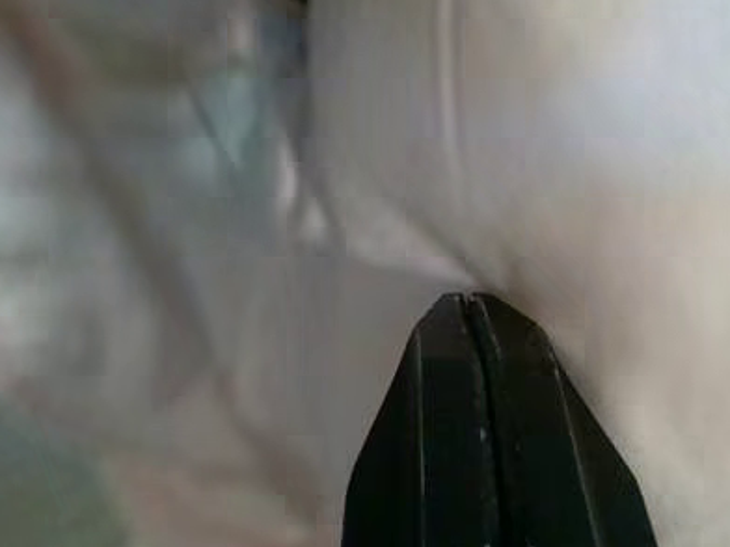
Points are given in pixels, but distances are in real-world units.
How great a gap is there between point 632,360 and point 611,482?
0.018m

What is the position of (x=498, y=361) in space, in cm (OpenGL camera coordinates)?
(1.5, -1.0, -8.6)

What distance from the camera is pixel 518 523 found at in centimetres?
6.9

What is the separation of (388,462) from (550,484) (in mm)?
15

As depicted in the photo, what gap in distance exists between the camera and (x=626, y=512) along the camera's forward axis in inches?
2.88

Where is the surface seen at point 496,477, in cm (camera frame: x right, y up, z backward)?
(1.2, -1.9, -7.2)

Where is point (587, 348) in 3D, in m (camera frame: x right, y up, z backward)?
(0.027, -0.009, -0.091)

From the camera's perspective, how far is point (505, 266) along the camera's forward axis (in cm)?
9.7

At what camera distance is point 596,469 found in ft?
0.249

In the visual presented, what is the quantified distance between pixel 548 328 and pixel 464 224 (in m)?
0.018

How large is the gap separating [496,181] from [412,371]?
2.8 cm

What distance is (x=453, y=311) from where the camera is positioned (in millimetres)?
94

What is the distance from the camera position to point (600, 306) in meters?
0.090

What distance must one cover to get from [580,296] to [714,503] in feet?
0.091

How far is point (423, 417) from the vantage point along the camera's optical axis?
0.251 feet

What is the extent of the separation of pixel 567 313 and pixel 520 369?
0.011 meters

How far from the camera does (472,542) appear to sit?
0.068m

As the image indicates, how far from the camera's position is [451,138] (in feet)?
0.321
